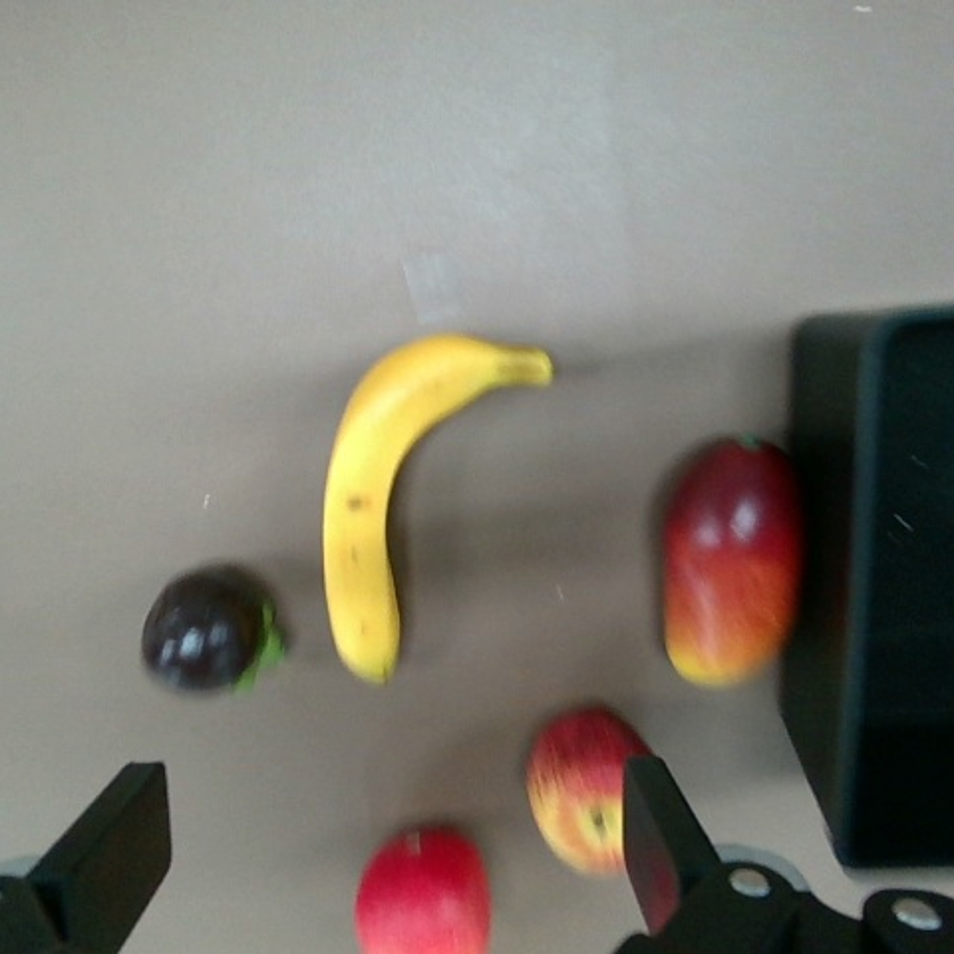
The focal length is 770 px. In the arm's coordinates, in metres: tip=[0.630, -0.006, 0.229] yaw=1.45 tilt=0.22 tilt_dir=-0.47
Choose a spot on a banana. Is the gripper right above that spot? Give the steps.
Banana: at (428, 378)
Where the gripper would land: (464, 472)
Error right in the image ~ -0.012 m
Error up in the image ~ 0.053 m
Image right, in the arm's axes = (cos(yaw), sin(yaw)) = (cos(1.45), sin(1.45)) = (0.121, 0.993)
Image up, in the arm's axes = (-sin(yaw), cos(yaw)) = (-0.993, 0.121)
Move = error right * image right + error up * image up = -0.012 * (0.121, 0.993) + 0.053 * (-0.993, 0.121) = (-0.054, -0.006) m
Target = tip + move = (0.630, -0.006) + (-0.054, -0.006) = (0.576, -0.012) m
Length of the move = sqrt((-0.054)**2 + (-0.006)**2) = 0.054 m
Lined up (within 0.02 m)? 0.054 >= 0.02, so no
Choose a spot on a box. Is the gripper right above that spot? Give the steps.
Box: at (931, 660)
Where the gripper would land: (464, 472)
Error right in the image ~ 0.245 m
Error up in the image ~ -0.103 m
Image right, in the arm's axes = (cos(yaw), sin(yaw)) = (cos(1.45), sin(1.45)) = (0.121, 0.993)
Image up, in the arm's axes = (-sin(yaw), cos(yaw)) = (-0.993, 0.121)
Move = error right * image right + error up * image up = 0.245 * (0.121, 0.993) + (-0.103) * (-0.993, 0.121) = (0.132, 0.231) m
Target = tip + move = (0.630, -0.006) + (0.132, 0.231) = (0.762, 0.225) m
Length of the move = sqrt(0.132**2 + 0.231**2) = 0.266 m
Lined up (within 0.02 m)? 0.266 >= 0.02, so no
